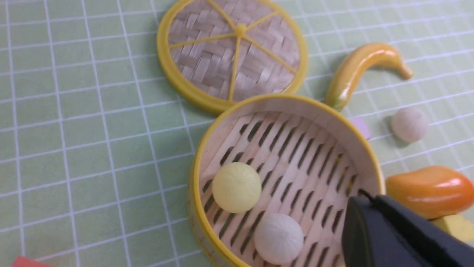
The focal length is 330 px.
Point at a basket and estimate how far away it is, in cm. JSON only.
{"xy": [280, 132], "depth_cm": 42.9}
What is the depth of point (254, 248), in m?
0.358
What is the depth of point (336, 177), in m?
0.414
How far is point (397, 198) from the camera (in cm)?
41.1
